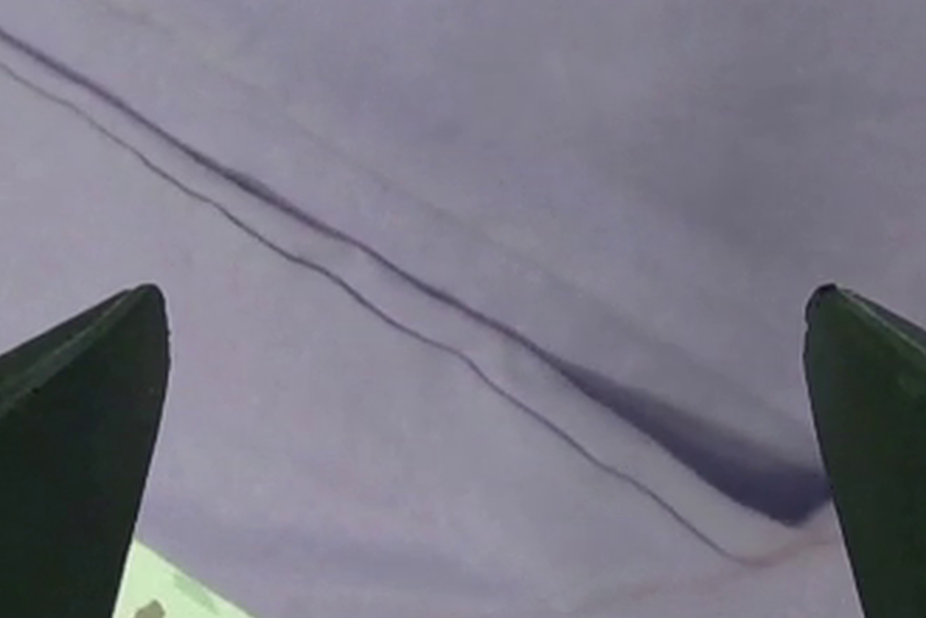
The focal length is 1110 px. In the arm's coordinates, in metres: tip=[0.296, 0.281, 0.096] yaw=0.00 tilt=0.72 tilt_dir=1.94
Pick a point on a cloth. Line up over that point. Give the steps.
Cloth: at (416, 51)
Where the gripper would land: (612, 185)
Gap right in the picture ≈ -0.043 m
Gap up in the picture ≈ 0.026 m
Picture right, in the arm's axes = (cos(yaw), sin(yaw)) = (cos(0.00), sin(0.00)) = (1.000, 0.000)
Picture up, in the arm's axes = (-sin(yaw), cos(yaw)) = (0.000, 1.000)
Move = gap right × picture right + gap up × picture up = -0.043 × (1.000, 0.000) + 0.026 × (0.000, 1.000) = (-0.043, 0.026) m
Target = tip + move = (0.296, 0.281) + (-0.043, 0.026) = (0.253, 0.307) m
Distance to move = √((-0.043)² + 0.026²) = 0.050 m
Already lined up (within 0.02 m)? 0.050 ≥ 0.02, so no
